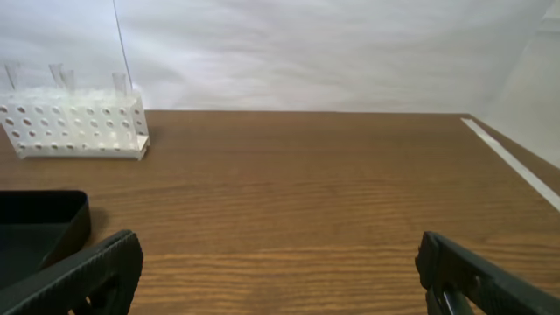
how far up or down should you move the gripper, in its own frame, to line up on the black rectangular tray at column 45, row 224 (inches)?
5.7 inches down

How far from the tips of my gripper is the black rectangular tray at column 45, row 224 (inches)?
13.8 inches

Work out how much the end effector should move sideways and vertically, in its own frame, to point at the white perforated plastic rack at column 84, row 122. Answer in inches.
11.3 inches left and 2.9 inches down

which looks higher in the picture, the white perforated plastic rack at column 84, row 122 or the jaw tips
the white perforated plastic rack at column 84, row 122

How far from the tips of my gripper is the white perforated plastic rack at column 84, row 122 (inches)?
16.9 inches

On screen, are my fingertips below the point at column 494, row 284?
no

